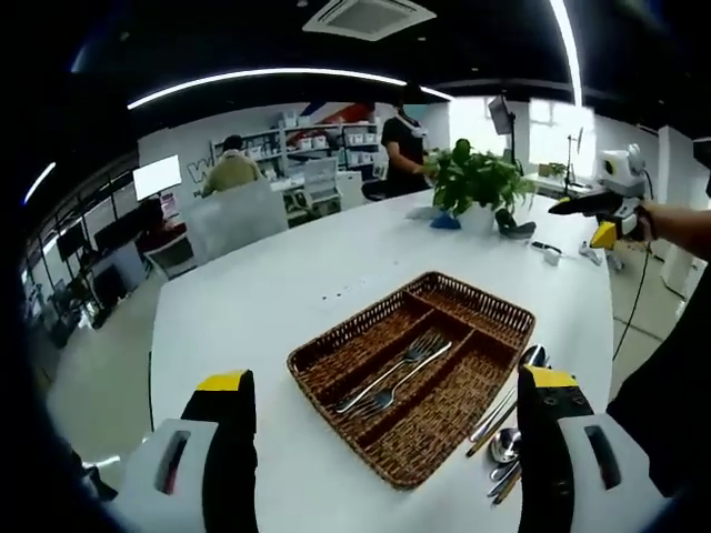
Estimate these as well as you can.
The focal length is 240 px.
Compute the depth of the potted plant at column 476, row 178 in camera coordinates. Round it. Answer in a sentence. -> The camera is separated from the potted plant at column 476, row 178 by 65 centimeters.
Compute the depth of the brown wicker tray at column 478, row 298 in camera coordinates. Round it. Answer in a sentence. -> The camera is separated from the brown wicker tray at column 478, row 298 by 43 centimeters.
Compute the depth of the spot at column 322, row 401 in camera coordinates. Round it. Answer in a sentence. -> The camera is separated from the spot at column 322, row 401 by 28 centimeters.
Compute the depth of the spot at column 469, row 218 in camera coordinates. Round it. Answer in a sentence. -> The camera is separated from the spot at column 469, row 218 by 79 centimeters.
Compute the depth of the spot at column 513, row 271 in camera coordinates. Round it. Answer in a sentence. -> The camera is separated from the spot at column 513, row 271 by 56 centimeters.
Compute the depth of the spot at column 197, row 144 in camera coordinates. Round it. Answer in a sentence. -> The camera is separated from the spot at column 197, row 144 by 279 centimeters.
